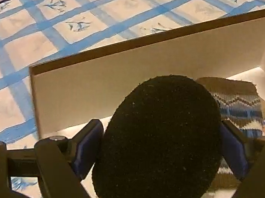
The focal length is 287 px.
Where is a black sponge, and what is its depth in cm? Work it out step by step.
Pixel: (159, 139)
Edges: (102, 139), (220, 139)
Size in the image = 220 - 102 = 118 px
True size ~ 5.9 cm
Distance = focal length * true size / size in the image = 287 * 5.9 / 118 = 14.4 cm
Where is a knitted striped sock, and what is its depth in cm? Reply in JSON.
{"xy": [236, 104], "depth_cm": 34.2}
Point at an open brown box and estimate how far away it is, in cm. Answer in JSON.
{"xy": [153, 47], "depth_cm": 33.3}
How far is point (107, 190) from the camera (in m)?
0.124
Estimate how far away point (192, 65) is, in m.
0.381
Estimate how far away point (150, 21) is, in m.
0.561
